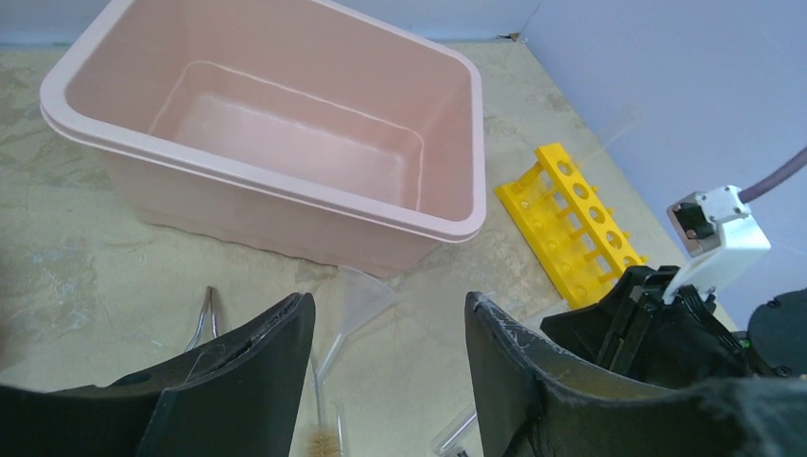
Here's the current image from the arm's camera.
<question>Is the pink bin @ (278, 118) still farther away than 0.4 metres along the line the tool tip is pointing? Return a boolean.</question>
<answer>false</answer>
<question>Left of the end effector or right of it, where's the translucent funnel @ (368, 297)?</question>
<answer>left</answer>
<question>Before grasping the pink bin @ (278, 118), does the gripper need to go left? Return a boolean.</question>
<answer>true</answer>
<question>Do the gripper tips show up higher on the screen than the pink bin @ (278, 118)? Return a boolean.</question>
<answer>false</answer>
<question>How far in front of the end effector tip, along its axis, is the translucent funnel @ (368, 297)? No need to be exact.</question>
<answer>14 centimetres</answer>
